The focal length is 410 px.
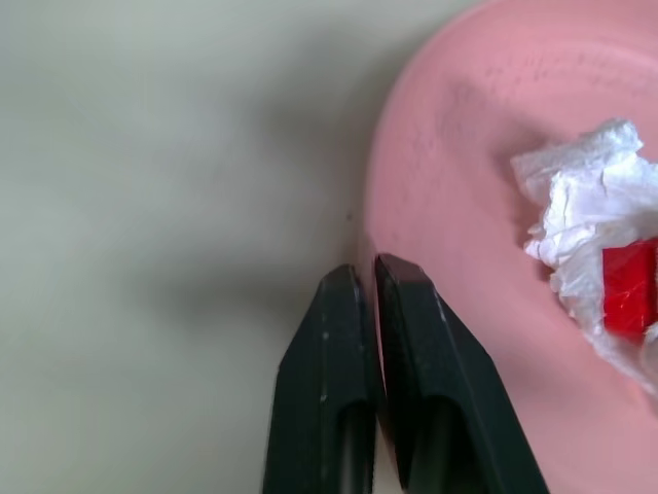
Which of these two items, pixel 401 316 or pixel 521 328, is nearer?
pixel 401 316

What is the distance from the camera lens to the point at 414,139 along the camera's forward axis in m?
0.121

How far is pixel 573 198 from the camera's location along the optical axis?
118mm

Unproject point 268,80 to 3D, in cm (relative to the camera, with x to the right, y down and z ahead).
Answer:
(-1.8, -5.5, 13.5)

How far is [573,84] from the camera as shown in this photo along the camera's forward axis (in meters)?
0.147

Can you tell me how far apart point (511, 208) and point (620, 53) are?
3.17 inches

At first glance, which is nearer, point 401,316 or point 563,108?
point 401,316

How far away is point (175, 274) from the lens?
113mm

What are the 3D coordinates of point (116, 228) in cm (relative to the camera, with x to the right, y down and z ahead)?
(-5.9, -0.5, 11.4)

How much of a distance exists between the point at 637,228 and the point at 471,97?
0.207 feet

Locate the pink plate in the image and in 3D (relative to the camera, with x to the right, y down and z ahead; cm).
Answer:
[482,186], at (5.0, -1.9, 12.8)

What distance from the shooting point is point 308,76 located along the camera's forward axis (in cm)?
13.7

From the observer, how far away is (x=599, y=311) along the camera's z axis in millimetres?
118

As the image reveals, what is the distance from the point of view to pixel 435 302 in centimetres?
7.3

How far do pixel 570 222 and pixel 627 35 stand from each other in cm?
8.4

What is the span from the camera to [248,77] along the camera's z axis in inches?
5.30

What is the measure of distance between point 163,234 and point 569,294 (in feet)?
0.399

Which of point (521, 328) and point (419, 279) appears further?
point (521, 328)
